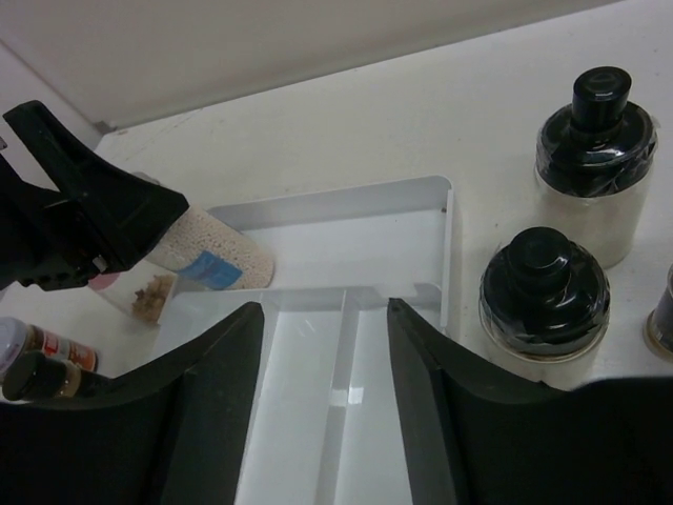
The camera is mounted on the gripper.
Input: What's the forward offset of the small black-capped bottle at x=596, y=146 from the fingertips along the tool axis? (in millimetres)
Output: ~104 millimetres
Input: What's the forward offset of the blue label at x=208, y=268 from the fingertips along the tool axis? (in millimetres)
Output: ~140 millimetres
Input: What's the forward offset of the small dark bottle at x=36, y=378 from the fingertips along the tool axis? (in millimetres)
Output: ~55 millimetres
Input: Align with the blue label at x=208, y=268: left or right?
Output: left
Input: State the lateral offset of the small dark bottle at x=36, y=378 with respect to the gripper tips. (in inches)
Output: left by 9.2 inches
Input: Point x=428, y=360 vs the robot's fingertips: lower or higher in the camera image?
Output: lower
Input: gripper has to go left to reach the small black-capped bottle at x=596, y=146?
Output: no
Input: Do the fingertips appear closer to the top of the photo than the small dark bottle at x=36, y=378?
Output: yes
